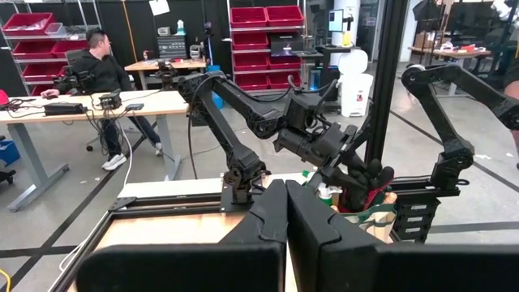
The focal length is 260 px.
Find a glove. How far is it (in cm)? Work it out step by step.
Position in the image: (370, 178)
Endpoints: (359, 210), (374, 160)
Apparent span = √((374 − 359)² + (210 − 160)²) = 52 px
Physical span ≈ 10.7 cm
Depth = focal length × physical span / apparent span = 260 × 10.7 / 52 = 53.5 cm
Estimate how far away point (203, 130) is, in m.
3.558
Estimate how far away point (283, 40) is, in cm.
424.6
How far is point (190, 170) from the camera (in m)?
2.600
